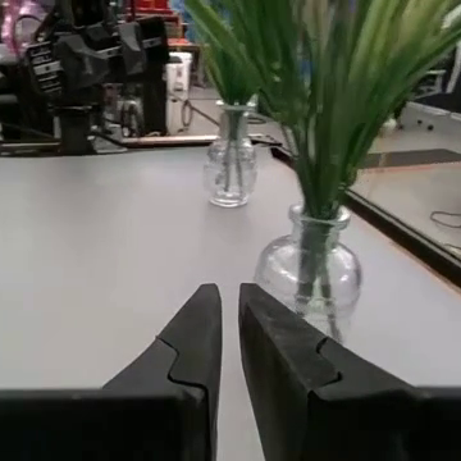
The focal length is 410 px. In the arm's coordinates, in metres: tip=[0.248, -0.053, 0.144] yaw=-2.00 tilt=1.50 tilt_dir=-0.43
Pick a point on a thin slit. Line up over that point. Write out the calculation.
Thin slit: at (229, 307)
Going straight down, the gripper lands: below the picture
Offset right in the picture ≈ -0.003 m
Offset up in the picture ≈ -0.018 m, ignoring height (the point only appears above the landing spot because of the viewpoint)
Picture right, in the arm's axes = (cos(yaw), sin(yaw)) = (cos(-2.00), sin(-2.00)) = (-0.416, -0.909)
Picture up, in the arm's axes = (-sin(yaw), cos(yaw)) = (0.909, -0.416)
Move = offset right × picture right + offset up × picture up = -0.003 × (-0.416, -0.909) + (-0.018) × (0.909, -0.416) = (-0.015, 0.010) m
Target = tip + move = (0.248, -0.053) + (-0.015, 0.010) = (0.233, -0.043) m
Length of the move = √((-0.015)² + 0.010²) = 0.018 m
Lined up before moving (within 0.02 m)? 0.018 < 0.02, so yes
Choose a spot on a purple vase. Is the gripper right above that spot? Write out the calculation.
Purple vase: at (313, 261)
Going straight down, the gripper lands: below the picture
Offset right in the picture ≈ 0.068 m
Offset up in the picture ≈ 0.128 m
Picture right, in the arm's axes = (cos(yaw), sin(yaw)) = (cos(-2.00), sin(-2.00)) = (-0.416, -0.909)
Picture up, in the arm's axes = (-sin(yaw), cos(yaw)) = (0.909, -0.416)
Move = offset right × picture right + offset up × picture up = 0.068 × (-0.416, -0.909) + 0.128 × (0.909, -0.416) = (0.088, -0.115) m
Target = tip + move = (0.248, -0.053) + (0.088, -0.115) = (0.336, -0.168) m
Length of the move = √(0.088² + (-0.115)²) = 0.145 m
Lined up (within 0.02 m)? 0.145 ≥ 0.02, so no
